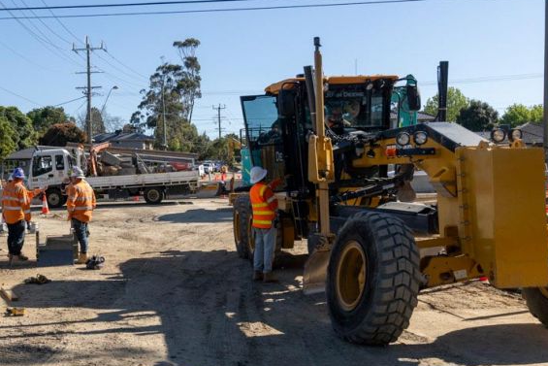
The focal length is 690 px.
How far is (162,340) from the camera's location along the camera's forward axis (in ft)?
23.0

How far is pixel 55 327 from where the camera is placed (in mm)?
7545

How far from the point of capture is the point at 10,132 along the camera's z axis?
62.4 meters

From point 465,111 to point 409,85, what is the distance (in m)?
65.0

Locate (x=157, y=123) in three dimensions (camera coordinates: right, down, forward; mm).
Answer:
(-13134, -6668, 77082)

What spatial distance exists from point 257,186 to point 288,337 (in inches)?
135

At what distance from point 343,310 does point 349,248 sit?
0.61 meters

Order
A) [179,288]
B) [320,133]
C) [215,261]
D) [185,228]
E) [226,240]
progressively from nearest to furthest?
1. [320,133]
2. [179,288]
3. [215,261]
4. [226,240]
5. [185,228]

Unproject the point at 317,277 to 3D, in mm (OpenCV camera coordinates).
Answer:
(537, 1173, 8782)

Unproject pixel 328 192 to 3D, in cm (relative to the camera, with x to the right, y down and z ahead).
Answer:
(68, 12, 887)

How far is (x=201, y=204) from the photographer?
30904 mm

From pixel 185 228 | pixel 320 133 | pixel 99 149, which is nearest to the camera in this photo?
pixel 320 133

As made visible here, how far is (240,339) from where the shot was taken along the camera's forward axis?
711 centimetres

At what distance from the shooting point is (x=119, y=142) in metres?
63.4

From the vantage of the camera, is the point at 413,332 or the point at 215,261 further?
the point at 215,261

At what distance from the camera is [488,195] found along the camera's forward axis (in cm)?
625

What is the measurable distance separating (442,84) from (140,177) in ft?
79.2

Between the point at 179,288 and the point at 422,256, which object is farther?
the point at 179,288

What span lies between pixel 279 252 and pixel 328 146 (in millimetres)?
4016

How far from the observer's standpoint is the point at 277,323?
782 centimetres

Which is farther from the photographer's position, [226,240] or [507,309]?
[226,240]

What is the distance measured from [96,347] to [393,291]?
9.46ft

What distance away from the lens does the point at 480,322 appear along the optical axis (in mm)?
7708
